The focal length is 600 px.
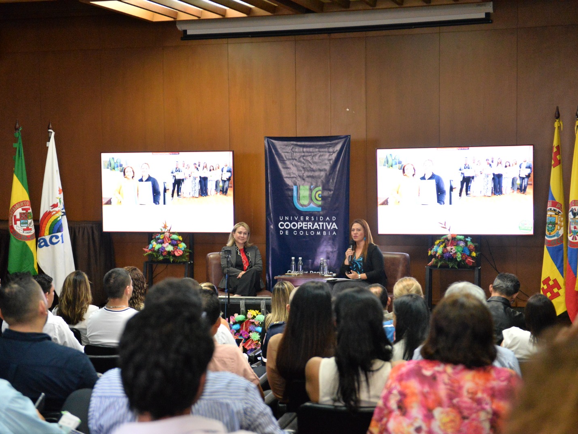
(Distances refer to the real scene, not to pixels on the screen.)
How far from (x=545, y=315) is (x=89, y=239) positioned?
5.81 meters

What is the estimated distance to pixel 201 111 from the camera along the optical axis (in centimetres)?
763

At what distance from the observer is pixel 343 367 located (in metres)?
2.21

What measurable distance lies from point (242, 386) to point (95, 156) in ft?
22.6

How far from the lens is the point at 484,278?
22.9ft

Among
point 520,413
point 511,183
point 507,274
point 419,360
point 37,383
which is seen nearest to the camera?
point 520,413

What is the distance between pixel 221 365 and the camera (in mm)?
2509

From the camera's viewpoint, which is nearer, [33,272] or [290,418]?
[290,418]

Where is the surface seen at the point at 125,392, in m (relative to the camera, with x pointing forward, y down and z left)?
(1.21, 0.35, 0.33)

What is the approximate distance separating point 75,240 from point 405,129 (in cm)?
426

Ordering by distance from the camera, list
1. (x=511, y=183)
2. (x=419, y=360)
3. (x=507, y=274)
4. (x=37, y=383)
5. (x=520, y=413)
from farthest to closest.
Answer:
(x=511, y=183), (x=507, y=274), (x=37, y=383), (x=419, y=360), (x=520, y=413)

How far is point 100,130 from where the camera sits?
7899mm

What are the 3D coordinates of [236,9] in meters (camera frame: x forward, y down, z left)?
(6.71, -2.32, 0.59)

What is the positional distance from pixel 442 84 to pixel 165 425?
651cm

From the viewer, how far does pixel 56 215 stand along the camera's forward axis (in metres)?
7.19

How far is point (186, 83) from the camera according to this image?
7.65 metres

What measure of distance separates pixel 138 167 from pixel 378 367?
18.4ft

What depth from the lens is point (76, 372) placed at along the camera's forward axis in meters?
2.32

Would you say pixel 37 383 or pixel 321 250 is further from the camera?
pixel 321 250

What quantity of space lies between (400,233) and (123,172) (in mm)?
3391

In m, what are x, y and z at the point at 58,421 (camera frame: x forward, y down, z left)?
(2.02, 0.69, 0.78)

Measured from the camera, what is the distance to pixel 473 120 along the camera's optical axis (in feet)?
22.9
